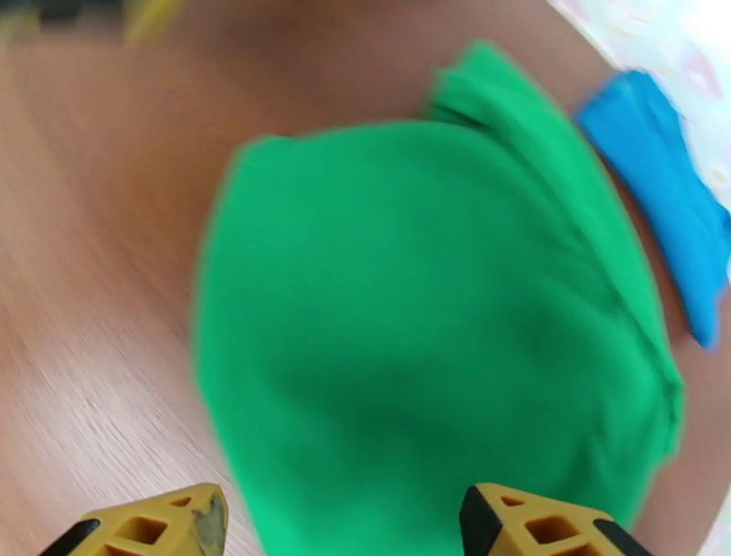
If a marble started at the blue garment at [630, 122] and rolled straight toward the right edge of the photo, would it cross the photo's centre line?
no
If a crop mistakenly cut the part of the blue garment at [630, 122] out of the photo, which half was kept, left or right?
left
